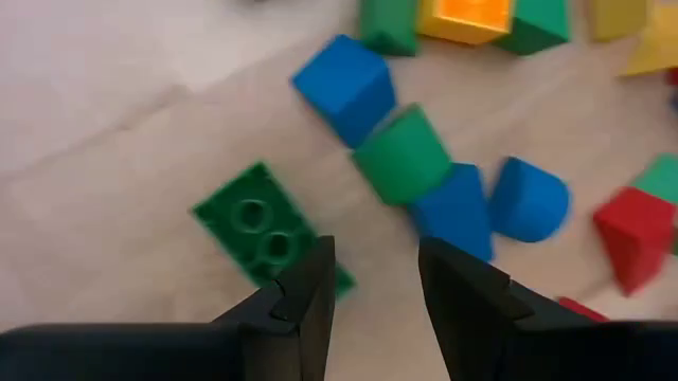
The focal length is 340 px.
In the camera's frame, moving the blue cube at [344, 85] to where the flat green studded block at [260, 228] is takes 3.2 cm left, 5.5 cm down and 0.4 cm back.
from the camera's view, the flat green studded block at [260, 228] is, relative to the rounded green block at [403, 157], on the left.
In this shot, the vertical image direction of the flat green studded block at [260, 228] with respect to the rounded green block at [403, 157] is down.
